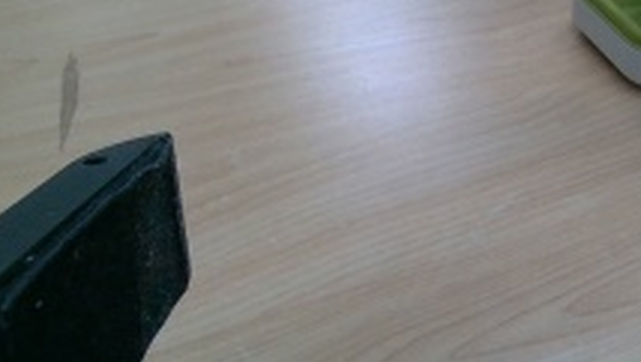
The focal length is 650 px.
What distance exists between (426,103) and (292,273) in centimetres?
12.6

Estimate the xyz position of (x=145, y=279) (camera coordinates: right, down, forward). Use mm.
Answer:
(-21, 12, 86)

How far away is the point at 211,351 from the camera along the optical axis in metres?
0.264

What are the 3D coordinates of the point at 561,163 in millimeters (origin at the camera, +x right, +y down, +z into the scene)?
(118, -9, 304)

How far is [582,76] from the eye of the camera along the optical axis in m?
0.348

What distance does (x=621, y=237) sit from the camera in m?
0.267

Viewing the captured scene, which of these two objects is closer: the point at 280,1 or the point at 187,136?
the point at 187,136

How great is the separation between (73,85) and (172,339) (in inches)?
7.95

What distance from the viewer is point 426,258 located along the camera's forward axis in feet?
0.910

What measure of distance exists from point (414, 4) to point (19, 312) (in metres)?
0.393

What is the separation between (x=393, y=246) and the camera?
0.285 meters

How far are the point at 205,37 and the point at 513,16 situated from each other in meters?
0.199

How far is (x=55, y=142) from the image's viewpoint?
372 millimetres

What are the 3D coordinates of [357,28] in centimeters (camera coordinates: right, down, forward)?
(2.5, -9.8, 41.3)

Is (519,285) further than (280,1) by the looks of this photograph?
No

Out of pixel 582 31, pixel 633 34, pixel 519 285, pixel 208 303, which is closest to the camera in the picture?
pixel 519 285

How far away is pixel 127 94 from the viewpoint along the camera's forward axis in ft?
1.295

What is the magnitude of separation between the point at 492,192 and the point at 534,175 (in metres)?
0.023

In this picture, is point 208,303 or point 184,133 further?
point 184,133

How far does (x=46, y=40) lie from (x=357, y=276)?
0.291 meters

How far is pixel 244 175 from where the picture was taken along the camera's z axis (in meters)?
0.331

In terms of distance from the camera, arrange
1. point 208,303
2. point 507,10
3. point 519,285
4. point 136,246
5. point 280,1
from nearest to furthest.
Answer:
point 136,246 → point 519,285 → point 208,303 → point 507,10 → point 280,1

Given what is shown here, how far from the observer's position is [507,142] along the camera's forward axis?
31.9cm
